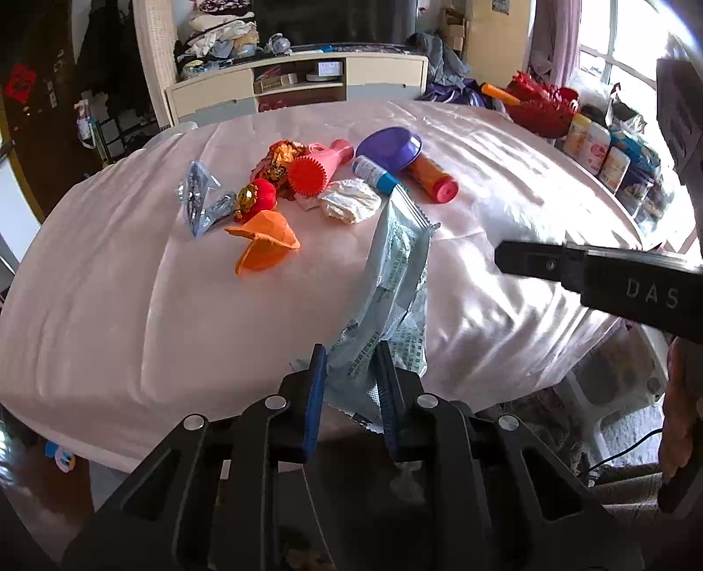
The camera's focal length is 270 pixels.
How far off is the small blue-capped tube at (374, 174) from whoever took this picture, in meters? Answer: 0.229
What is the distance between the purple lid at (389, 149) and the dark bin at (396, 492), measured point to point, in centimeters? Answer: 49.0
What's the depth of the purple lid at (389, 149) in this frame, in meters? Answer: 0.238
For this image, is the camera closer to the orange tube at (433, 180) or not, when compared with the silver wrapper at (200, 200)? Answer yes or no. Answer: No
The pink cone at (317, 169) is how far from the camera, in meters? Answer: 0.207
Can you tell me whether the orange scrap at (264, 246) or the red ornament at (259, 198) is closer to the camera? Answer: orange scrap
